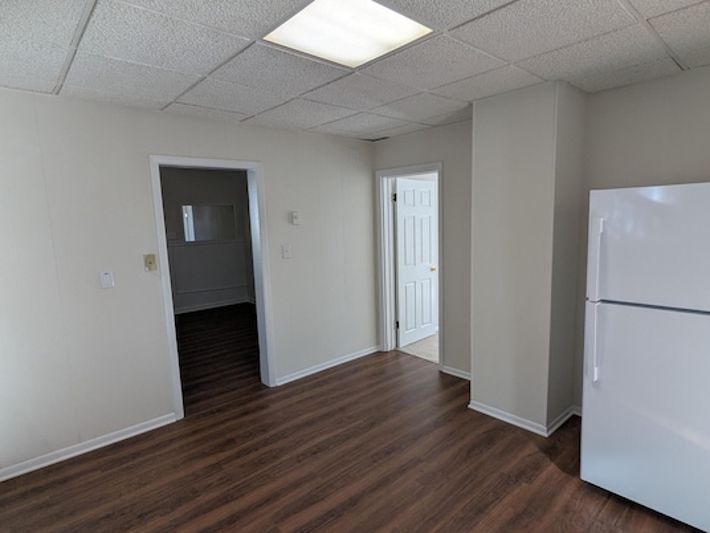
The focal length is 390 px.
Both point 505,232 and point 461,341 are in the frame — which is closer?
point 505,232

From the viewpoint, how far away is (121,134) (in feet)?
9.71

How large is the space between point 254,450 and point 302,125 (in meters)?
2.73

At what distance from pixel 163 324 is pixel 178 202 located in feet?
14.4

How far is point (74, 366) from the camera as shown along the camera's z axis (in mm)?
2857

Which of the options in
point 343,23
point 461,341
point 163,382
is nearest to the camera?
point 343,23

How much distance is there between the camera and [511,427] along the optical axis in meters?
2.93

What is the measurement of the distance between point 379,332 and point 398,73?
307 centimetres

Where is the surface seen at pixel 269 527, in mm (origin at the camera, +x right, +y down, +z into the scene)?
(-449, 1384, 2090)

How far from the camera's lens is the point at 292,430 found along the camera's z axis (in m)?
3.07

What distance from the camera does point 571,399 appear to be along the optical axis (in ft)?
10.1

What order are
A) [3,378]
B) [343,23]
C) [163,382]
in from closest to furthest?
[343,23] < [3,378] < [163,382]

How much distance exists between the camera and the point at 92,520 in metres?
2.22

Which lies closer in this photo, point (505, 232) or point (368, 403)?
point (505, 232)

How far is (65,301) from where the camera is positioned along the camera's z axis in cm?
280

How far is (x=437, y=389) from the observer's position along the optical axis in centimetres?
366

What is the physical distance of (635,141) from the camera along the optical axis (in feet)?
8.68

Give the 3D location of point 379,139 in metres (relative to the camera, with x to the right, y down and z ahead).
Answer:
(0.28, -1.41, 4.42)

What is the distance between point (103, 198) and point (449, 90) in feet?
8.36

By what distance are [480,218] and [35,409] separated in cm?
340

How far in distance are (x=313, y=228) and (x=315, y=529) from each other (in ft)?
8.81

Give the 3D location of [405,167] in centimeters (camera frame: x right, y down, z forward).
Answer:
(55, -103, 415)
